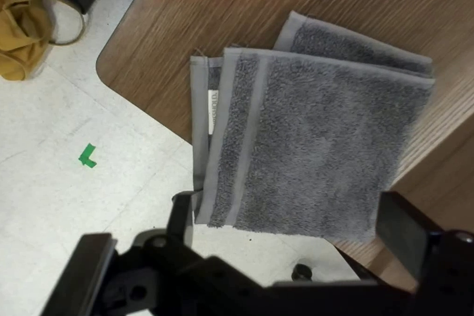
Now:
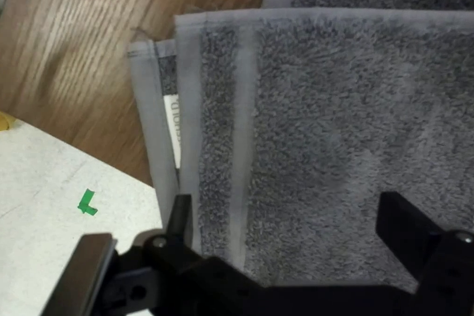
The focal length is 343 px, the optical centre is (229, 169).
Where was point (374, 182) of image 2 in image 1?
[325, 157]
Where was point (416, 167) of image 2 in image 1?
[350, 150]
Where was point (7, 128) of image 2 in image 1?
[22, 78]
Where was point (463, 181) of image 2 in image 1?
[375, 162]
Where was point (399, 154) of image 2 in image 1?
[341, 142]
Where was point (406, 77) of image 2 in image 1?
[349, 98]
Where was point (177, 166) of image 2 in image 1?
[210, 133]
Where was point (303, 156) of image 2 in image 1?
[286, 136]
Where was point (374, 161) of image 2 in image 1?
[326, 144]
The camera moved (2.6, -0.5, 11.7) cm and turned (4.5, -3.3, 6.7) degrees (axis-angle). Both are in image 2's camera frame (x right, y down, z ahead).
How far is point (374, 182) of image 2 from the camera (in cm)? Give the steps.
In image 1: (325, 157)
Lens distortion: small
Without the rotation = (325, 157) rotated by (-4.5, 3.3, -6.7) degrees = (346, 171)
Disparity in x = 346 - 374 = -28 px
Pixels from centre = 346 - 229 = 117 px
Depth = (focal length * move right - pixels from centre * move ahead) / disparity = (343 * 2.6 - 117 * 11.7) / (-28) = (891.8 - 1368.9) / (-28) = -477.1 / (-28) = 17.0 cm
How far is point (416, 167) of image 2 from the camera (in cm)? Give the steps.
In image 1: (350, 150)
Lens distortion: small
Without the rotation = (350, 150) rotated by (-4.5, 3.3, -6.7) degrees = (371, 161)
Disparity in x = 371 - 416 = -45 px
Pixels from centre = 371 - 229 = 142 px
Depth = (focal length * move right - pixels from centre * move ahead) / disparity = (343 * 2.6 - 142 * 11.7) / (-45) = (891.8 - 1661.4) / (-45) = -769.6 / (-45) = 17.1 cm
